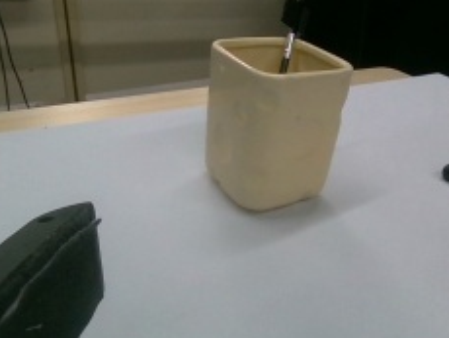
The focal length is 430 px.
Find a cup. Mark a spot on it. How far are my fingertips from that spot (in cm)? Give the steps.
Where the fingertips would meet: at (288, 219), depth ≈ 11.4 cm
Cup: at (274, 124), depth ≈ 27.3 cm
Forward = object depth - fingertip depth = 27.3 - 11.4 = 15.9 cm
Right of the fingertips ≈ 0.4 cm
Down from the fingertips ≈ -5.1 cm
Distance = √(forward² + right² + down²) = √(15.9² + 0.4² + (-5.1)²) = 16.7 cm
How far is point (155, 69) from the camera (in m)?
1.596
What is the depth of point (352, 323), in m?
0.244
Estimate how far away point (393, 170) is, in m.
0.400
